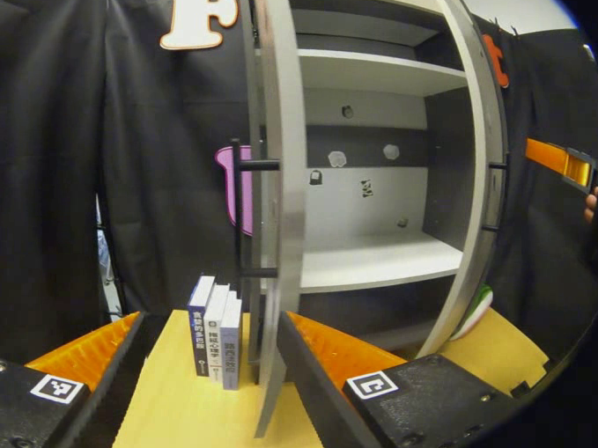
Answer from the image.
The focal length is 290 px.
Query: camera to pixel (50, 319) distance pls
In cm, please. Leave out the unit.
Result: 40
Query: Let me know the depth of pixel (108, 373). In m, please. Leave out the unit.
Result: 0.07
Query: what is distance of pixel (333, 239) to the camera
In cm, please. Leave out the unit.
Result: 75
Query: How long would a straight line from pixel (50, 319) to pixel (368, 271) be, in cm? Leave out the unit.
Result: 68
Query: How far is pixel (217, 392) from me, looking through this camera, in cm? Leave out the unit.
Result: 57
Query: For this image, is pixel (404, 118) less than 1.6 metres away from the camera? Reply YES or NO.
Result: YES
